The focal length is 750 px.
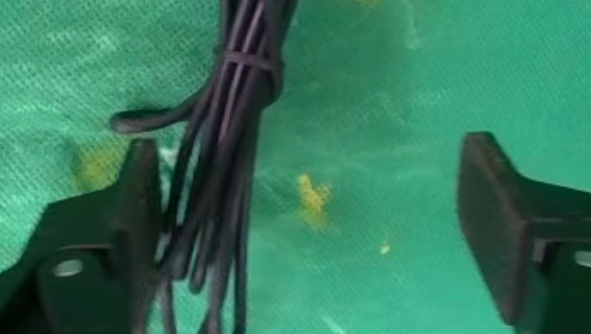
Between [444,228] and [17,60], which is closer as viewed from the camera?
[17,60]

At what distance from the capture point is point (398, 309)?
7.92 inches

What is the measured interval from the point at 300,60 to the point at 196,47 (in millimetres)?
24

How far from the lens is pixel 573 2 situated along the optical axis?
182 millimetres

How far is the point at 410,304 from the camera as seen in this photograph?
202mm

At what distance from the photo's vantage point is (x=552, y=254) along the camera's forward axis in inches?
4.71

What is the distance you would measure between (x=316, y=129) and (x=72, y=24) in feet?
0.195

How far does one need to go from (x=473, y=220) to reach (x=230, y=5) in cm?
6.6

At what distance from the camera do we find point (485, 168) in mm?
145

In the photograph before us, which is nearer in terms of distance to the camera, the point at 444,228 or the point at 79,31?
the point at 79,31

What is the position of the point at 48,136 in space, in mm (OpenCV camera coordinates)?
(-53, -7, 158)

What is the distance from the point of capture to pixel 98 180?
165 mm

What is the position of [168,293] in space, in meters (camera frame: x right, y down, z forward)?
(-0.030, 0.030, 0.178)

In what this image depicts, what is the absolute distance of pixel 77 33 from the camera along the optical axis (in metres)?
0.152

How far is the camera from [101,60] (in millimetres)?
156

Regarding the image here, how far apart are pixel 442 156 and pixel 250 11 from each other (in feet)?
0.215

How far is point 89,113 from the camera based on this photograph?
0.159 m

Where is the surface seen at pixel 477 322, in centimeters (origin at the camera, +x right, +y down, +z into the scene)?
(5.0, 4.3, 21.1)

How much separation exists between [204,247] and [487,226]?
2.50 inches
